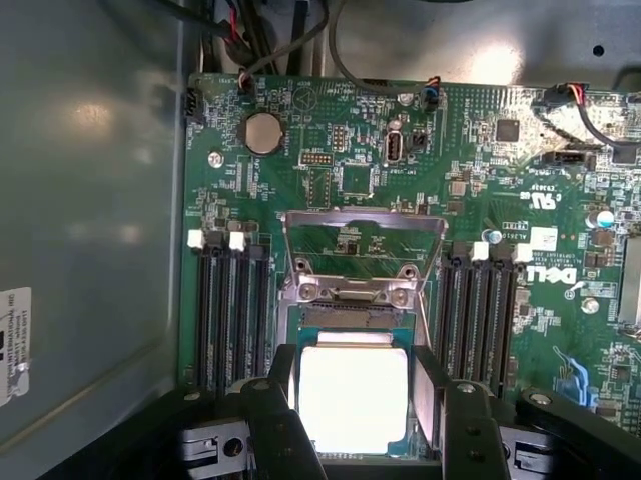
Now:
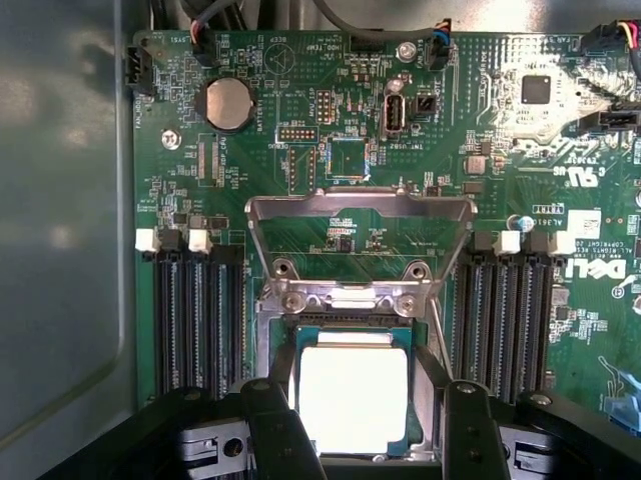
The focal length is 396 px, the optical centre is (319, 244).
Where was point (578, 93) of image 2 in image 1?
[541, 134]
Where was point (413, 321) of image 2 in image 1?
[403, 312]
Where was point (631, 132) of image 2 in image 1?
[582, 167]
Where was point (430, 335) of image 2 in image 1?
[417, 324]
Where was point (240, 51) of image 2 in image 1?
[274, 91]
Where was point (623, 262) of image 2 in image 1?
[574, 270]
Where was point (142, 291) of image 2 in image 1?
[187, 279]
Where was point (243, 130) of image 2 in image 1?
[274, 154]
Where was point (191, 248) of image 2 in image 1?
[231, 246]
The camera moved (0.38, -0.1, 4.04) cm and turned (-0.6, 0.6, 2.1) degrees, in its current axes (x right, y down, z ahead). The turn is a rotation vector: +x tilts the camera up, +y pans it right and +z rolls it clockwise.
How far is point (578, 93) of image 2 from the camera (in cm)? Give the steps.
Same point in image 1: (541, 134)
Lens distortion: small
Corrected for the turn = (541, 134) rotated by (0.6, -0.6, -2.1) degrees = (532, 122)
Disparity in x = 532 − 578 = -46 px
Pixels from centre = 532 − 319 = 213 px
Depth = (focal length × move right − pixels from centre × move ahead) / disparity = (396 × 0.38 − 213 × 4.04) / (-46) = (150.48 − 860.52) / (-46) = -710.04 / (-46) = 15.4 cm
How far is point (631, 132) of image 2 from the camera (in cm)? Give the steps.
Same point in image 1: (582, 167)
Lens distortion: small
Corrected for the turn = (582, 167) rotated by (0.6, -0.6, -2.1) degrees = (574, 154)
Disparity in x = 574 − 631 = -57 px
Pixels from centre = 574 − 319 = 255 px
Depth = (focal length × move right − pixels from centre × move ahead) / disparity = (396 × 0.38 − 255 × 4.04) / (-57) = (150.48 − 1030.2) / (-57) = -879.72 / (-57) = 15.4 cm
